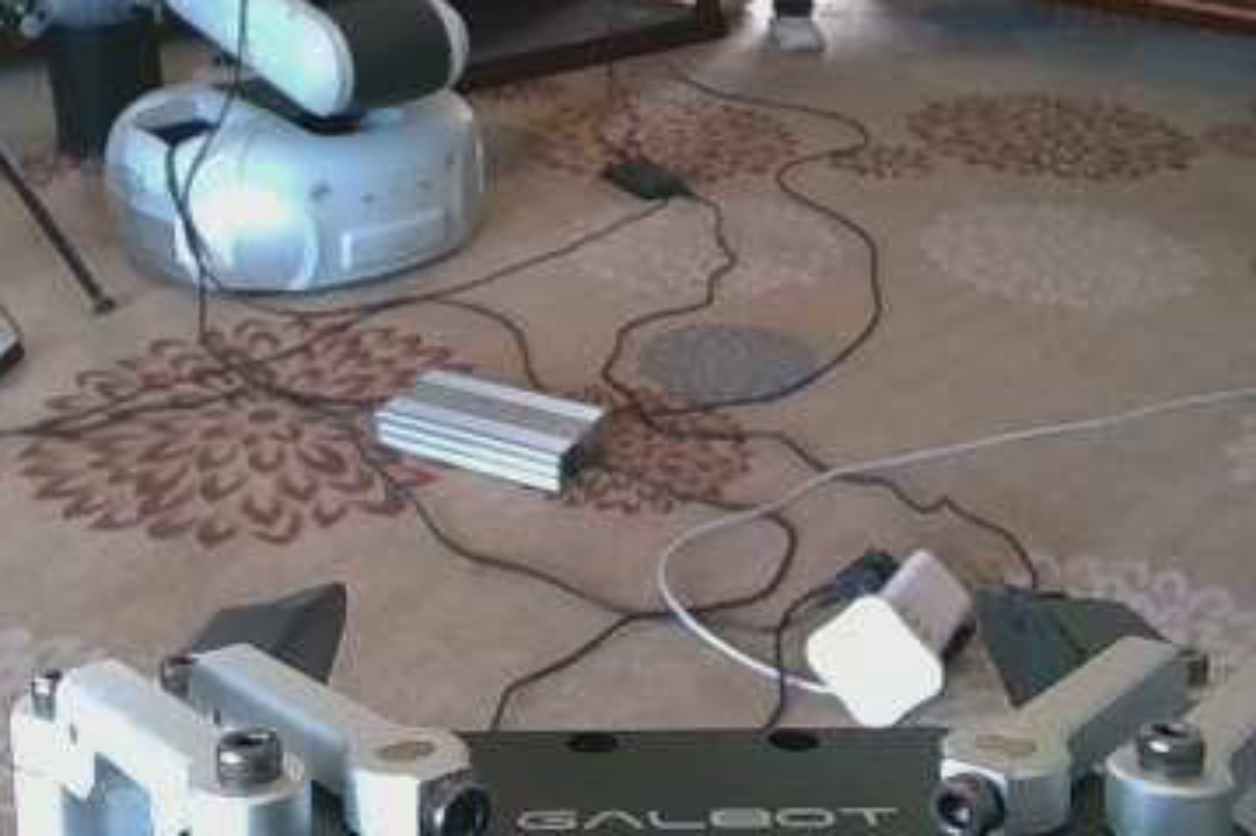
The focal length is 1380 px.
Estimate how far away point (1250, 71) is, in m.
3.307
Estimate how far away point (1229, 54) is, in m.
3.447
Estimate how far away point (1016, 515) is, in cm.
154.8
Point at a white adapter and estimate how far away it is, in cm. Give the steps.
Position in the image: (876, 652)
Endpoints: (865, 599), (937, 690)
Apparent size = √((937 - 865)² + (690 - 599)²) = 116 px
True size ≈ 9.8 cm
Depth = focal length × true size / apparent size = 1380 × 9.8 / 116 = 116.6 cm
